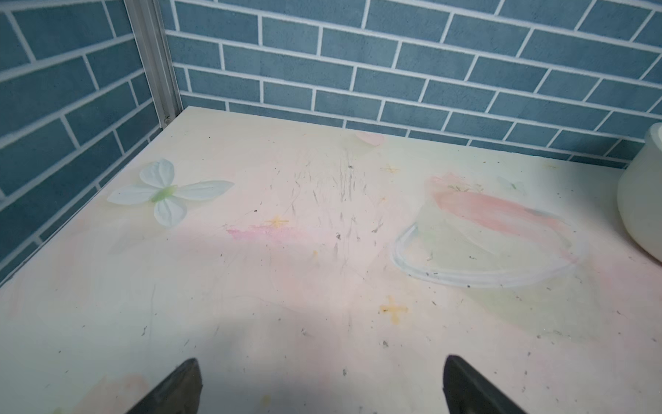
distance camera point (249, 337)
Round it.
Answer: Around 17 centimeters.
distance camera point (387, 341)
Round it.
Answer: Around 18 centimeters.
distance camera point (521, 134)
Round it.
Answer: Around 48 centimeters.
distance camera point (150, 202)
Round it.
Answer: Around 24 centimeters.
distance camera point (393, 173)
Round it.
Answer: Around 36 centimeters.
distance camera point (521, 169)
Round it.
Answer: Around 43 centimeters.
